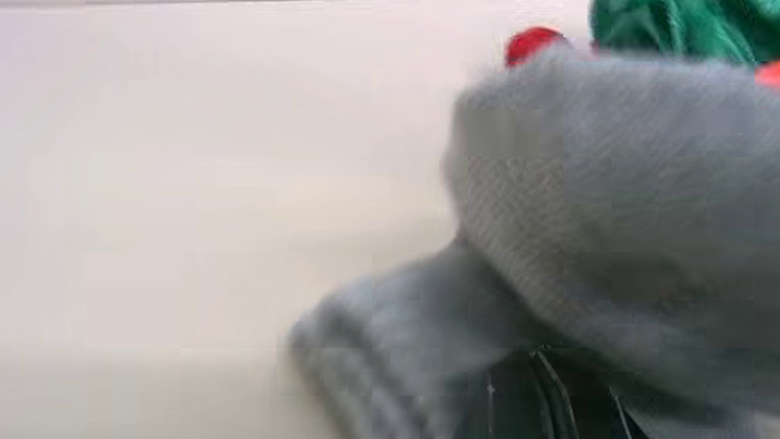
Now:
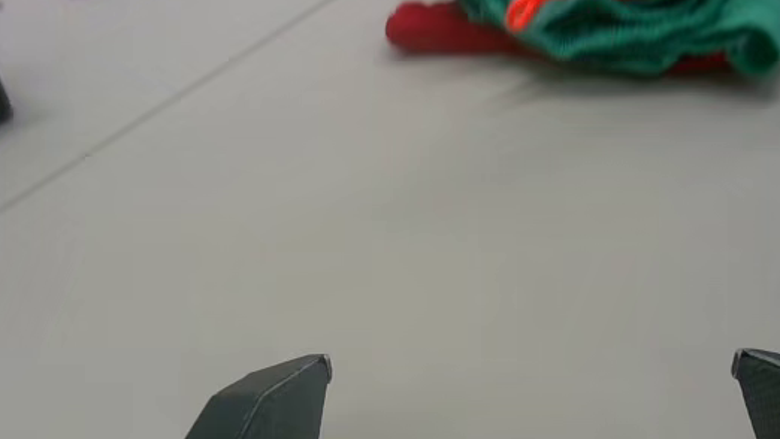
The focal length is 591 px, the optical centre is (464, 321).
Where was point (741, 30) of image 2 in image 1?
out of view
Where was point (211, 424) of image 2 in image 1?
on the gripper
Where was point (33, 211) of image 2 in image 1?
out of view
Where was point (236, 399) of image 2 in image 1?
on the gripper
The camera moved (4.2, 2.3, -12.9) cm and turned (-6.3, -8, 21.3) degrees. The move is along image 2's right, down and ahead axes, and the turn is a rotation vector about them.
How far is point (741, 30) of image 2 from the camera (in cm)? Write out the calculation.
In image 1: out of view, so can't triangulate
Estimated depth ~ 29.4 cm
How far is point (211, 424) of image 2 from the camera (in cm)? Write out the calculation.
In image 1: it moves with the camera, so can't triangulate
Estimated depth ~ 6.9 cm
